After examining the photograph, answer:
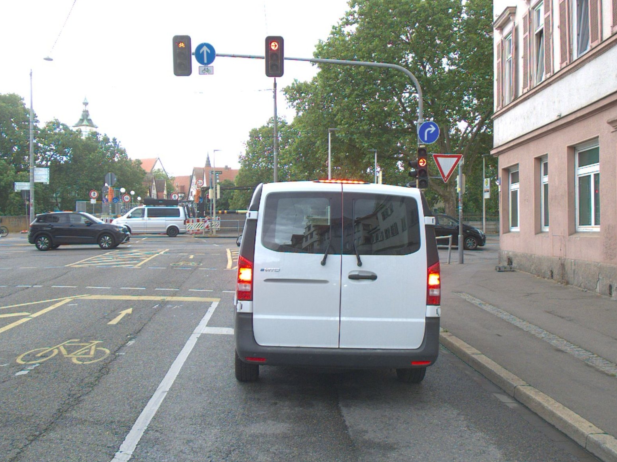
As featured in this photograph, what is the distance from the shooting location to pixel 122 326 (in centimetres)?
903

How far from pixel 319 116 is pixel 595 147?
31222 mm

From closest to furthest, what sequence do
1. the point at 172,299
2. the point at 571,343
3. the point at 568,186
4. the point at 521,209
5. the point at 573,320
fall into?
1. the point at 571,343
2. the point at 573,320
3. the point at 172,299
4. the point at 568,186
5. the point at 521,209

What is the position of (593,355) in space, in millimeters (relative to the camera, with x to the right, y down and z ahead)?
(3311, 1381, 7437)

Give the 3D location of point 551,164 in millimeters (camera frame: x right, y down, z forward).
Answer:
(5755, -1498, 15131)

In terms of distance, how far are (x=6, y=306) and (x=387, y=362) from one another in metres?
7.77

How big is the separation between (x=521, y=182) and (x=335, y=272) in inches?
518

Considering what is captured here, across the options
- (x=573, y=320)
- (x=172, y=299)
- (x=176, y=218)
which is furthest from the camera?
(x=176, y=218)

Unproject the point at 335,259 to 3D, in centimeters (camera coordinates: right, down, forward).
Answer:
(23, 23, 543)

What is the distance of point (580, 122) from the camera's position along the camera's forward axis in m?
13.4

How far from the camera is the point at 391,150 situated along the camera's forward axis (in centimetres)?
4974

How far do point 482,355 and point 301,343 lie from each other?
2.64 metres

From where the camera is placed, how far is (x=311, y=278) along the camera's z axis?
5.43 m

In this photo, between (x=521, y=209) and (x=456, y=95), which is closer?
(x=521, y=209)

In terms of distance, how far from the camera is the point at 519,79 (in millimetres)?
17401

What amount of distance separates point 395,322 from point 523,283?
981 cm

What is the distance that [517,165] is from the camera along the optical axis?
710 inches

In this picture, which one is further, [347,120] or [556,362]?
[347,120]

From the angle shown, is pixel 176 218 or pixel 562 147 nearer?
pixel 562 147

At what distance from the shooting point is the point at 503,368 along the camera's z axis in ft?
21.5

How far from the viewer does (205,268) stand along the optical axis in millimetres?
18145

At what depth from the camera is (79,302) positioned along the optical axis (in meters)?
11.1

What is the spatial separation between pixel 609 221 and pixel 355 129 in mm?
30464
